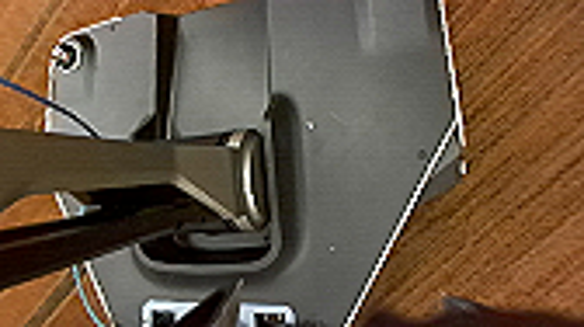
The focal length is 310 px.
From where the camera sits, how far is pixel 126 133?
1.669 feet

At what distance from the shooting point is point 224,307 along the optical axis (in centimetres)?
9.9

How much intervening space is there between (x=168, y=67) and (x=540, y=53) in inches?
24.54

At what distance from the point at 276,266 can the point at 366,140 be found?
19.2 centimetres

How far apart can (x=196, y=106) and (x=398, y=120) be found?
12.64 inches

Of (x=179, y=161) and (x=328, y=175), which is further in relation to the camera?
(x=328, y=175)

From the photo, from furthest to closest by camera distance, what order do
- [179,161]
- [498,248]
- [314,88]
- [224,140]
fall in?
[498,248] > [314,88] > [224,140] > [179,161]

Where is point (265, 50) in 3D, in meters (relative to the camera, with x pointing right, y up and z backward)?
(-0.040, 0.178, -0.494)

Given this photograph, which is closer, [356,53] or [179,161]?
[179,161]

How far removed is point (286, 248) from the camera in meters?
0.390

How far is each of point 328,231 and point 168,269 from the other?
219 millimetres

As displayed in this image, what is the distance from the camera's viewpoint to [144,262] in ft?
1.432

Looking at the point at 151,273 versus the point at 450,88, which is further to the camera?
the point at 151,273

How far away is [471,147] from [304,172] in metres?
0.322

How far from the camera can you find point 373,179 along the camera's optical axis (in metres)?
0.377

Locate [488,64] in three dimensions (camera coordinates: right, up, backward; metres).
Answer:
(0.344, 0.173, -0.546)

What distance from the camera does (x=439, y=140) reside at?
37.0cm

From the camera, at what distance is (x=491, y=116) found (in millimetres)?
562

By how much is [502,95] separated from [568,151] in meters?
0.134

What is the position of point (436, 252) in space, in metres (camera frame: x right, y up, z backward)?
(0.275, -0.169, -0.594)

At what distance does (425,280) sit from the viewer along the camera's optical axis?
25.15 inches

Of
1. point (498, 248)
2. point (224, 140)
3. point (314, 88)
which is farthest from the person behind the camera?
point (498, 248)

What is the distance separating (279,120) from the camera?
42.4cm
